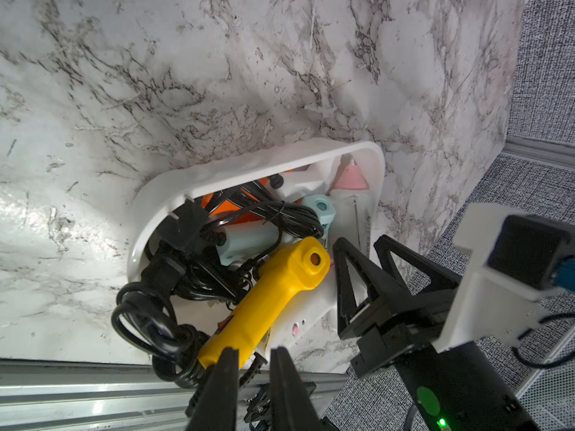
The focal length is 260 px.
How far is the yellow glue gun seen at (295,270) from where the fingertips are in millimetres? Just the number.
82
